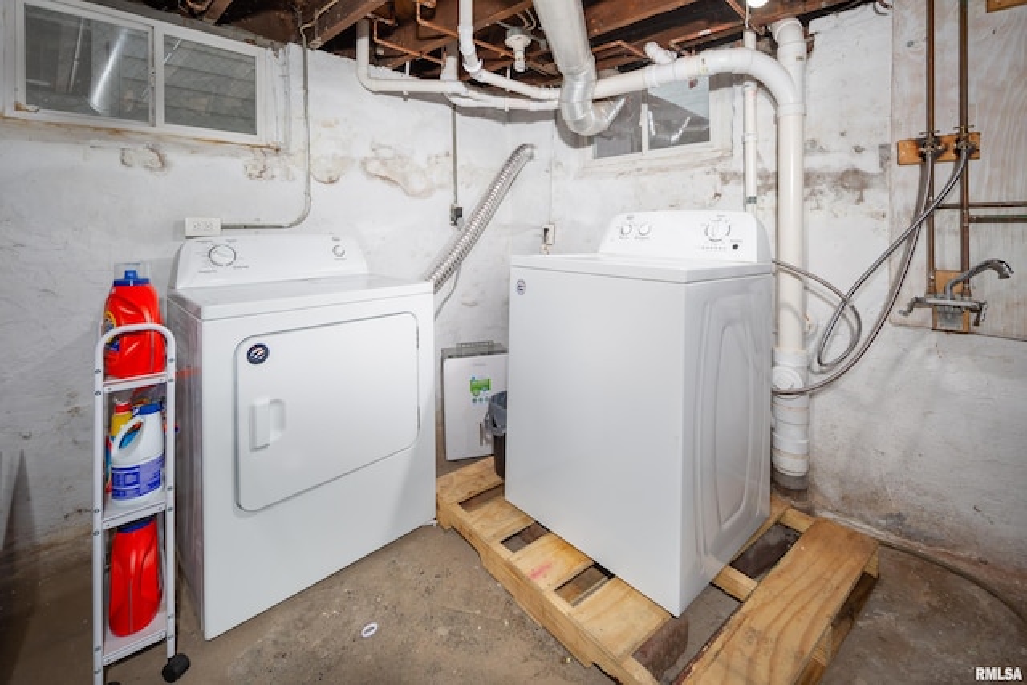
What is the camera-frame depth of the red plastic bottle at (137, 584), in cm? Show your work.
Edge pixels: (134, 521), (134, 633)
Real span across the line of sight ≈ 30.7 cm
Apparent span = 633 − 521 = 112 px
Focal length ≈ 470 px
Depth = focal length × real span ÷ apparent span = 470 × 30.7 ÷ 112 = 128.8 cm
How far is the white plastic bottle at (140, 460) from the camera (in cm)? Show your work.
Edge pixels: (142, 405), (142, 500)
Real span across the line of sight ≈ 24.6 cm
Apparent span = 500 − 405 = 95 px
Depth = focal length × real span ÷ apparent span = 470 × 24.6 ÷ 95 = 121.7 cm
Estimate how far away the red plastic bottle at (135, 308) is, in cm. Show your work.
Edge pixels: (128, 267), (136, 376)
Real span across the line of sight ≈ 29.3 cm
Apparent span = √((136 − 128)² + (376 − 267)²) = 109 px
Depth = focal length × real span ÷ apparent span = 470 × 29.3 ÷ 109 = 126.3 cm
